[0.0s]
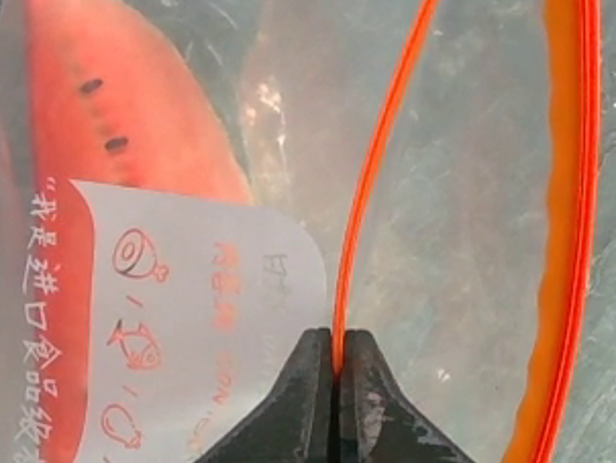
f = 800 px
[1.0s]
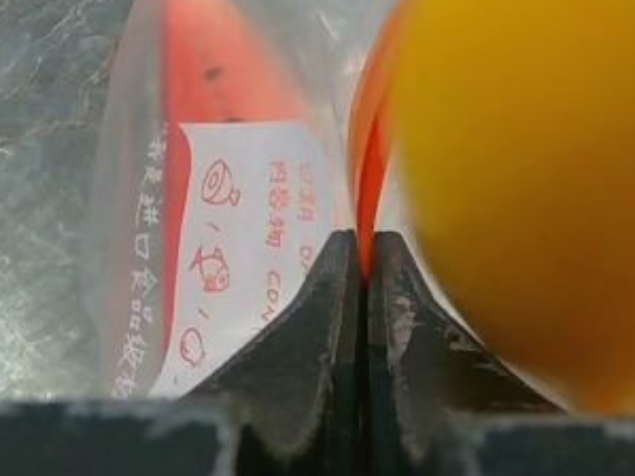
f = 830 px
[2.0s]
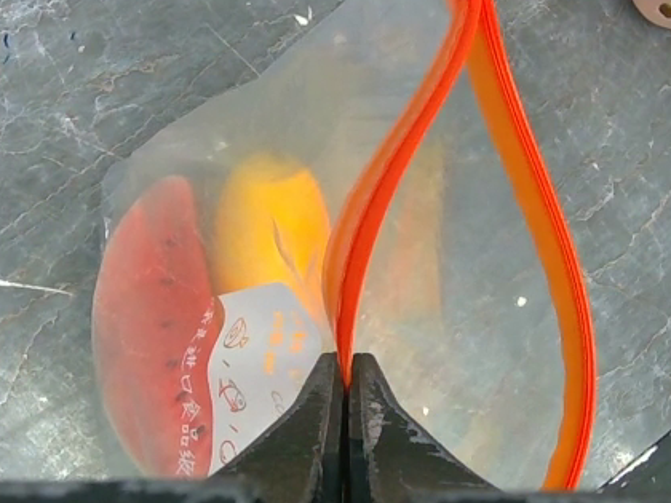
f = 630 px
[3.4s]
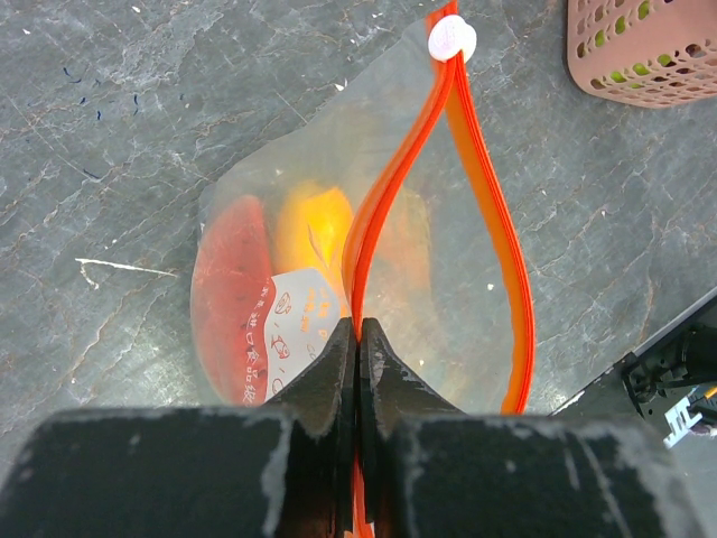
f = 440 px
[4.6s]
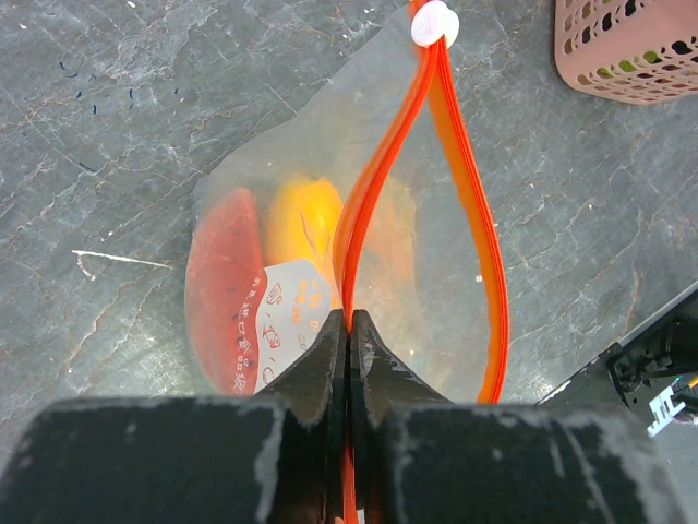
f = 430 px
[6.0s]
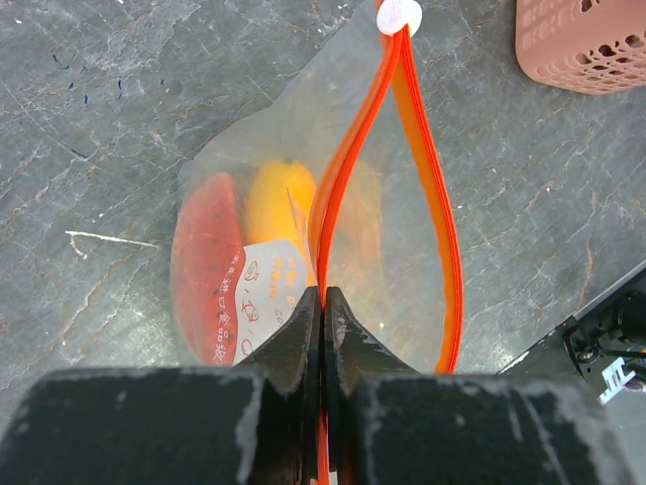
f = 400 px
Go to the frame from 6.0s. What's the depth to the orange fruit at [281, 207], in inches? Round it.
12
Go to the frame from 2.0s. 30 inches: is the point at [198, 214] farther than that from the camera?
no
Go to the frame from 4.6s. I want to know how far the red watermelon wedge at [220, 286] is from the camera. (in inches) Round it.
13
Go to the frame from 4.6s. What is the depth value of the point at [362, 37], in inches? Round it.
14
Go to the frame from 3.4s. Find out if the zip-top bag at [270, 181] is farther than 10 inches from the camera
yes
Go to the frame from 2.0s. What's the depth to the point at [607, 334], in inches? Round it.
17
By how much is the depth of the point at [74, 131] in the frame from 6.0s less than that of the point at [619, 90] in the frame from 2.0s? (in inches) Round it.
5
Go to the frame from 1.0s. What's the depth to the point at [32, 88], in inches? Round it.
13
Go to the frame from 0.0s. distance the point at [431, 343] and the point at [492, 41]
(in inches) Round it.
5
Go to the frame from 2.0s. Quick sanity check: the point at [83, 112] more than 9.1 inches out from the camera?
yes
